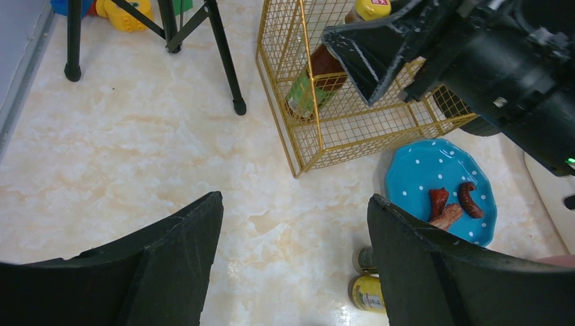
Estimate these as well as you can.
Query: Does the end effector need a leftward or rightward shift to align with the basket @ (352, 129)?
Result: Right.
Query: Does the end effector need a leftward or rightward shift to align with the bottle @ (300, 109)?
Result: Right.
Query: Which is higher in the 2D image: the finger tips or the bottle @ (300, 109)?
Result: The bottle @ (300, 109).
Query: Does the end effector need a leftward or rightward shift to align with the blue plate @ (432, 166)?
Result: Right.
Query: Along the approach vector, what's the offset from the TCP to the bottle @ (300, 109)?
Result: 0.235 metres.
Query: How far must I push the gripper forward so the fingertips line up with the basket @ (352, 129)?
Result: 0.275 metres.
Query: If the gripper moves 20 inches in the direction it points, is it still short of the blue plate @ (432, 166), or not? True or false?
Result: False.
